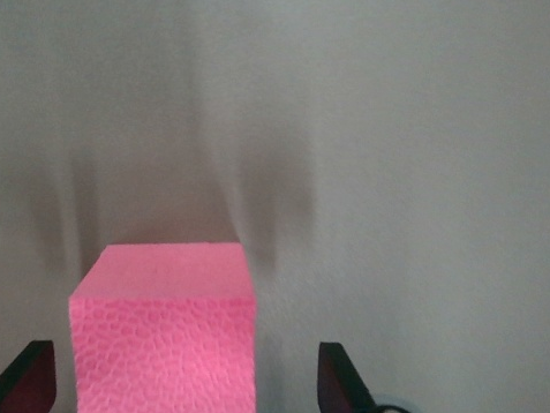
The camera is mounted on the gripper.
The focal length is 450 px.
Q1. For the pink-red block at (165,362) to come late in a sideways sweep across the picture, which side should the sweep start on, right or left?
A1. right

Q2. Starting from the centre of the picture, which direction leads toward the pink-red block at (165,362), right or left?
A2. left

